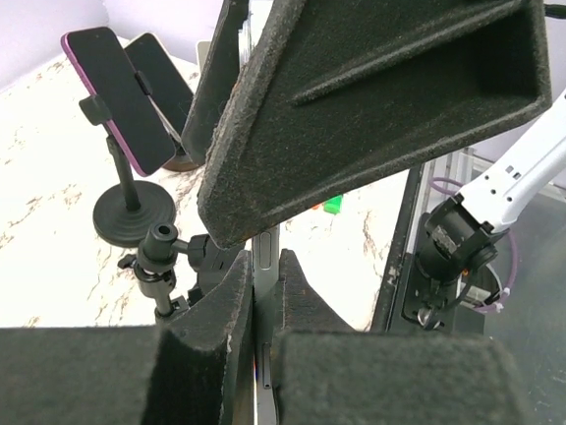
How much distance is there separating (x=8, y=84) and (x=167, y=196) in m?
0.395

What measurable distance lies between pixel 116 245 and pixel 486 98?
519 millimetres

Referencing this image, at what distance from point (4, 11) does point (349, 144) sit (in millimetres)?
788

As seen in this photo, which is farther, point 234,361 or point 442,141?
point 442,141

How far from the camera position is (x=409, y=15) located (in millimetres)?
80

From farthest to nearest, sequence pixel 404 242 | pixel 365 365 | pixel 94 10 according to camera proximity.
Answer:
pixel 94 10, pixel 404 242, pixel 365 365

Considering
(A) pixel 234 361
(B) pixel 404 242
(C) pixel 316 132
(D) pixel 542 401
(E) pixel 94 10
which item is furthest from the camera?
(E) pixel 94 10

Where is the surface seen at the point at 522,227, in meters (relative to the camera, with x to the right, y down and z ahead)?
(0.412, 0.026, 0.653)

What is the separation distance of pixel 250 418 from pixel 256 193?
0.173 ft

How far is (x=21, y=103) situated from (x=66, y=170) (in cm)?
18.6

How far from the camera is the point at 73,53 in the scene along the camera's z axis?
0.339 metres

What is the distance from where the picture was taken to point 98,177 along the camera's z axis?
1.938ft

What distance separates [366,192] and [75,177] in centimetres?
46.3

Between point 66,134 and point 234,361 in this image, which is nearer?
point 234,361

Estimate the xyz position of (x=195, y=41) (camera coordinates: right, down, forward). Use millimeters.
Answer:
(-185, -358, 806)

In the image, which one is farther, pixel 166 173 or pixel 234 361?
pixel 166 173

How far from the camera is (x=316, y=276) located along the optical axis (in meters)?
0.543

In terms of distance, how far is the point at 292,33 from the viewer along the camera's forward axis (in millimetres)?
76

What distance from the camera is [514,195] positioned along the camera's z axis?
1.375 feet

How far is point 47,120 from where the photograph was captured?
0.648 metres

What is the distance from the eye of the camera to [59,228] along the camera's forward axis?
0.528m

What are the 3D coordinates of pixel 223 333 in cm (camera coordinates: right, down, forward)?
(-1.1, 2.3, 7.4)

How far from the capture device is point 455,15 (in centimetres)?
8.1
